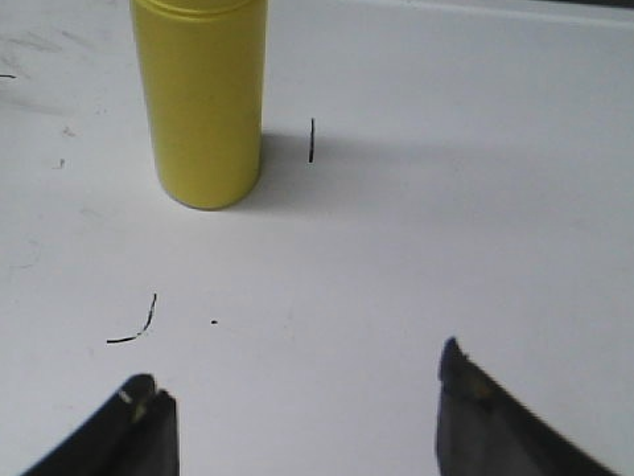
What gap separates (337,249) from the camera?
387 mm

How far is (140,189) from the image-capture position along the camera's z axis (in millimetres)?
394

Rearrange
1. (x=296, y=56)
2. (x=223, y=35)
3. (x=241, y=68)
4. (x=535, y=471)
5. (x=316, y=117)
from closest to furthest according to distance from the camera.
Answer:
(x=535, y=471), (x=223, y=35), (x=241, y=68), (x=316, y=117), (x=296, y=56)

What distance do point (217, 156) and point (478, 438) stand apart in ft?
0.905

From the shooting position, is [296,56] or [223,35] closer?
[223,35]

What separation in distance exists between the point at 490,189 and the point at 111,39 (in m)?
0.283

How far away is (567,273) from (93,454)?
0.360 m

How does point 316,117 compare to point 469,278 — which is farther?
point 316,117

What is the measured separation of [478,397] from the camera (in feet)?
0.320

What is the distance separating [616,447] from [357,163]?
217 mm

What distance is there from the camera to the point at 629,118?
475 millimetres

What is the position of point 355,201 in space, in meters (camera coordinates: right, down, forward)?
(0.024, -0.023, 0.408)

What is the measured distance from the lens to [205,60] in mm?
288

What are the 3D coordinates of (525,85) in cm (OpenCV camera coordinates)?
(15.1, -11.1, 48.2)

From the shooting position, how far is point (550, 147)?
0.451 m

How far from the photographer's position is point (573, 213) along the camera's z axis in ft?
1.385

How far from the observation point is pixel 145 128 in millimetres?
420

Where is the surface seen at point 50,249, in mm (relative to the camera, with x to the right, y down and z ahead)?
(-151, 6, 364)

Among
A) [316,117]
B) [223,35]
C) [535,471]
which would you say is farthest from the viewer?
[316,117]

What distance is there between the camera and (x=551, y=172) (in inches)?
17.29

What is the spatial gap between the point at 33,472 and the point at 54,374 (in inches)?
10.60

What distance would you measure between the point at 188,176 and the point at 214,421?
0.133 metres

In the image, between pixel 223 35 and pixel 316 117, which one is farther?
pixel 316 117
